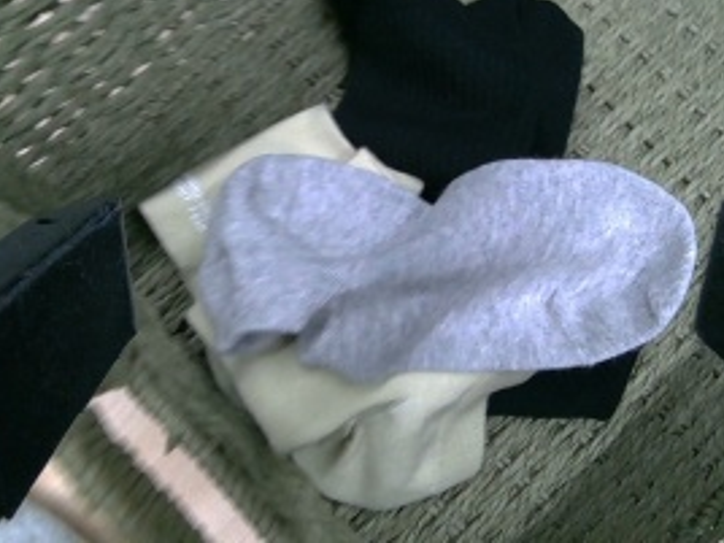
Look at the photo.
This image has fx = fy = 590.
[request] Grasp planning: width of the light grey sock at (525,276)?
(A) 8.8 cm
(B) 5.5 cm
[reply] B
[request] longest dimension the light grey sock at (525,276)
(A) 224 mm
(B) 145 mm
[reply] B
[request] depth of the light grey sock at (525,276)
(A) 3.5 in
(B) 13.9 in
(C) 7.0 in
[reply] C
